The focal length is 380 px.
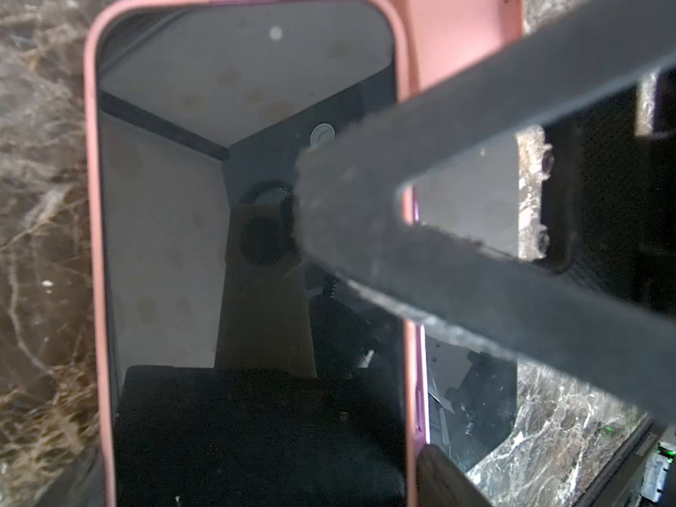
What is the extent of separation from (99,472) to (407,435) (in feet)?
0.232

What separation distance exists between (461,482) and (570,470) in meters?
0.268

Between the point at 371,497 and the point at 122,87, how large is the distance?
10.9cm

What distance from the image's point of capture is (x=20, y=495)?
8.0cm

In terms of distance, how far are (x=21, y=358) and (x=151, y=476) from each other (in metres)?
0.041

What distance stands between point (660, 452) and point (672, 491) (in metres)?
0.027

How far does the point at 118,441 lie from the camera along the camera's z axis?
0.262ft

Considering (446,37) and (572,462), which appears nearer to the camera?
(446,37)

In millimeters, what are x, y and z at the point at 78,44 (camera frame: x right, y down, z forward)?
(-62, -47, 81)

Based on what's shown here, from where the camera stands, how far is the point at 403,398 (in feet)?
0.308

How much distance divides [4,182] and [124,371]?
0.161 ft

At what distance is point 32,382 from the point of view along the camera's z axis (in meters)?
0.080

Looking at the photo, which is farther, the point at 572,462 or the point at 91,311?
the point at 572,462

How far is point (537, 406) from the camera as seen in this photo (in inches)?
10.16

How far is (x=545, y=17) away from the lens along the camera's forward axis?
0.736 ft

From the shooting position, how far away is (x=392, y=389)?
0.306 feet

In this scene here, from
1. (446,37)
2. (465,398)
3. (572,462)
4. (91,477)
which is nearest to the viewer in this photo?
(91,477)

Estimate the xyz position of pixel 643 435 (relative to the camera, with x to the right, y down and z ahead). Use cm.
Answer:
(24.9, 14.3, 38.5)

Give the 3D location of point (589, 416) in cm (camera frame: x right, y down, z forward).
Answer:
(17.1, 10.8, 31.5)

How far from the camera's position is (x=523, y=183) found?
0.222m

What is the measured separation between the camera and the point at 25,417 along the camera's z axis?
0.261ft

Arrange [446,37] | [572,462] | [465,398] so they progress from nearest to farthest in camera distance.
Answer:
1. [446,37]
2. [465,398]
3. [572,462]

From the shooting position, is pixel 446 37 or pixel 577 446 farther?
pixel 577 446
